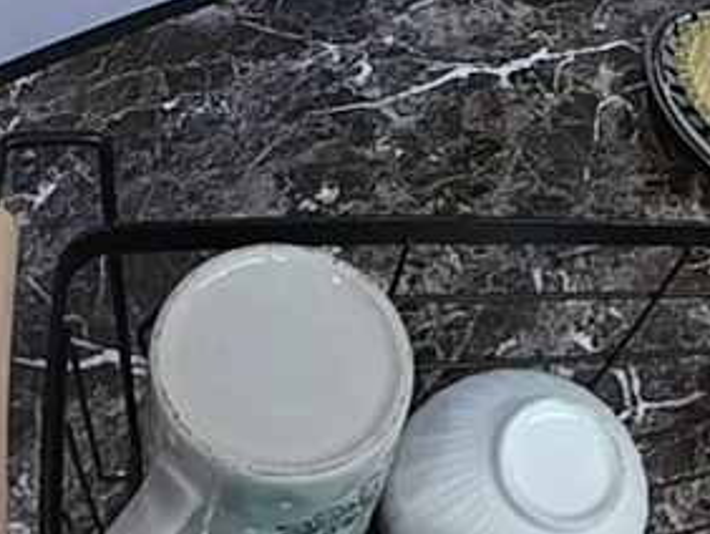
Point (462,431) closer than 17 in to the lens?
Yes
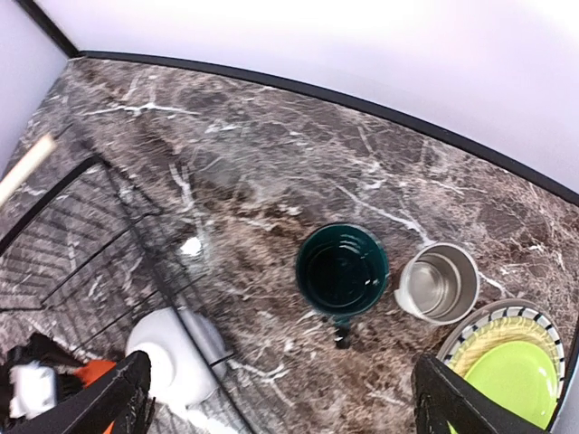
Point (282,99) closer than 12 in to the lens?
No
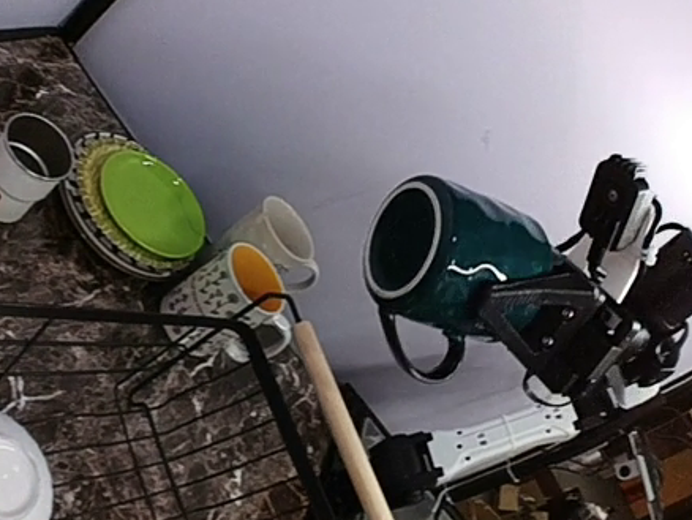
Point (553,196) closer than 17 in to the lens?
No
